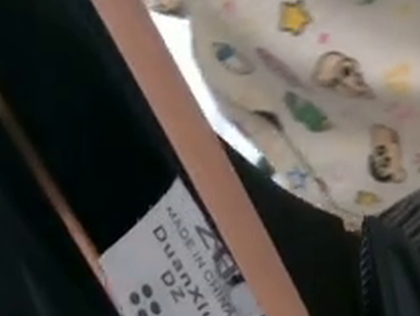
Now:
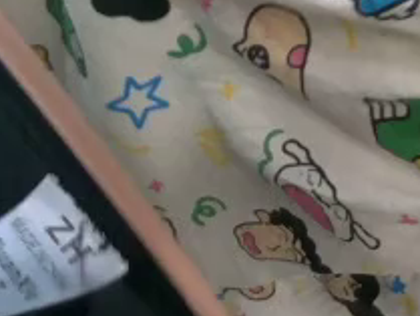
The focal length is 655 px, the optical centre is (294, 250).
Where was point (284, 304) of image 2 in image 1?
out of view
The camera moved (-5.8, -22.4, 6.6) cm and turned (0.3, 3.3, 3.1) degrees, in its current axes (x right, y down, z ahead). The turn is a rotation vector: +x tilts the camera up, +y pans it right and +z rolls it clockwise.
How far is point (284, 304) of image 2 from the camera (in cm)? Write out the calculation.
In image 1: out of view, so can't triangulate
Estimated depth ≈ 40.7 cm
